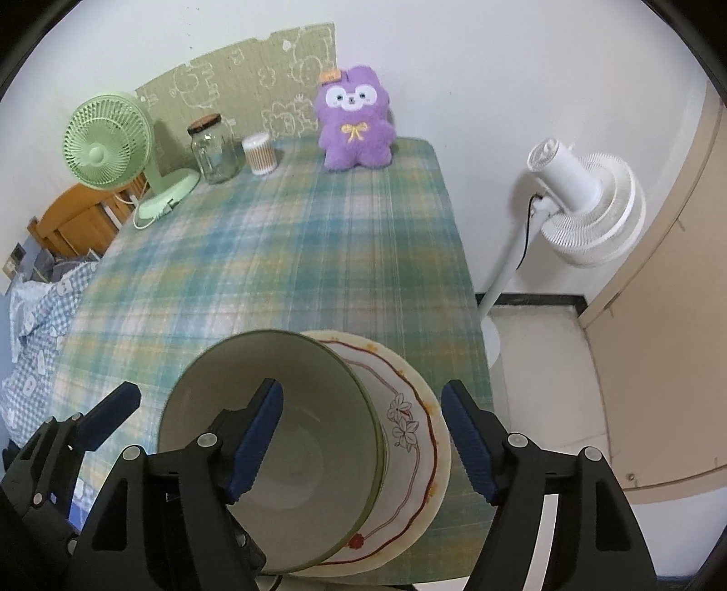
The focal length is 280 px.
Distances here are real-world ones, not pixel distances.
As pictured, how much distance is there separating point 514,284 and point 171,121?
4.077ft

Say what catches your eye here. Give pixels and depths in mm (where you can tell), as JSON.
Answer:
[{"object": "green desk fan", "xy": [108, 145]}, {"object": "glass jar", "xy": [213, 150]}, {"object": "cotton swab tub", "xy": [258, 152], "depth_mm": 430}, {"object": "white floor fan", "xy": [586, 209], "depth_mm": 400}, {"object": "purple plush toy", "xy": [355, 122], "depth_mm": 394}]

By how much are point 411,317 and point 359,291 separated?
0.07 m

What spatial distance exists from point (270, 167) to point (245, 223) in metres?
0.16

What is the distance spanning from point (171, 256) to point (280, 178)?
0.24 metres

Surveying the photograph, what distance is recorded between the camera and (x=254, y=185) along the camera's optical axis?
17.99 inches

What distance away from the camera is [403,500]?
0.16 metres

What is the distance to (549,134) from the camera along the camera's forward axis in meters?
0.46

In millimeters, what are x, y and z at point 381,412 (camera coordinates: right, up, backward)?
(15, -78, -206)

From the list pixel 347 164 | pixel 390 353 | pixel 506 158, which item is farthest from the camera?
pixel 506 158

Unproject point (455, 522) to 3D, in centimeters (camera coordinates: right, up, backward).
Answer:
(8.1, -18.2, -18.1)

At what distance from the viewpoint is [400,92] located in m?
0.44

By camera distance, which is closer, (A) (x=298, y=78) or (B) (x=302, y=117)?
(A) (x=298, y=78)

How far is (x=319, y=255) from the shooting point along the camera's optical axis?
0.34 metres

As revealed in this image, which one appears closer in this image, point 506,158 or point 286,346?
point 286,346

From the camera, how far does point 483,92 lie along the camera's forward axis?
40.9cm

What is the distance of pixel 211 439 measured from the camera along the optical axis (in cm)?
7.2

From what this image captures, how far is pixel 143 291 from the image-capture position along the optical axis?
1.125 ft
